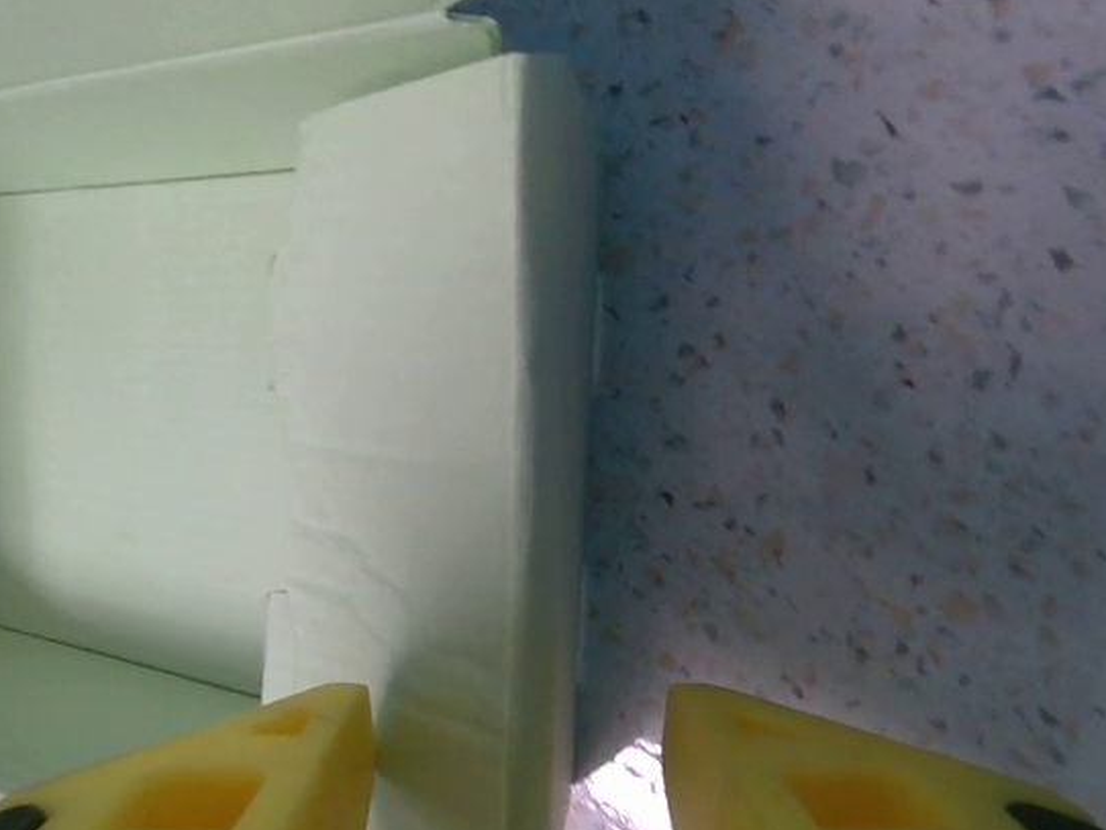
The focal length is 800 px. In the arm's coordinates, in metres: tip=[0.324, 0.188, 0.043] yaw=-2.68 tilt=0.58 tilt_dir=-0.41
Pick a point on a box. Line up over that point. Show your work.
Box: pixel (223, 223)
Spot straight below the gripper: (516, 722)
Error right in the image ≈ -0.073 m
Error up in the image ≈ 0.072 m
Image right, in the arm's axes = (cos(yaw), sin(yaw)) = (cos(-2.68), sin(-2.68)) = (-0.895, -0.445)
Image up, in the arm's axes = (-sin(yaw), cos(yaw)) = (0.445, -0.895)
Move = error right × image right + error up × image up = -0.073 × (-0.895, -0.445) + 0.072 × (0.445, -0.895) = (0.097, -0.032) m
Target = tip + move = (0.324, 0.188) + (0.097, -0.032) = (0.421, 0.156) m
Distance to move = √(0.097² + (-0.032)²) = 0.102 m
Lined up to begin with (within 0.02 m)? 0.102 ≥ 0.02, so no
